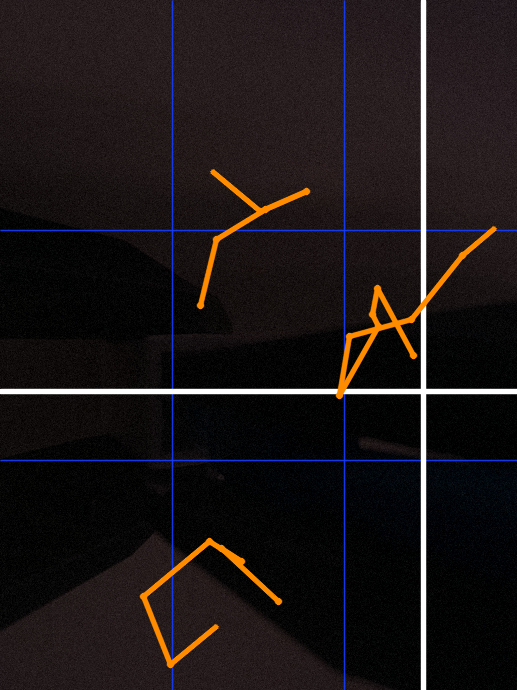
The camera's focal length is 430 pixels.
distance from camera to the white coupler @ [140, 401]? That's 68 mm.
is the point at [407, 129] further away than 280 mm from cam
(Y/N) N
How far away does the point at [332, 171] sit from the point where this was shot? 120 mm, roughly.
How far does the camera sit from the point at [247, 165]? It's roughly 110 mm from the lens.
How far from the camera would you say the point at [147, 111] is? Somewhere near 101 mm.
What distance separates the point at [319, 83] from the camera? 120 mm.
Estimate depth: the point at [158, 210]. Roughly 101 mm from the viewpoint.
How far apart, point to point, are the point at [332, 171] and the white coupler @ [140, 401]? I get 88 mm.
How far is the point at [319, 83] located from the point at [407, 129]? It comes to 32 mm.
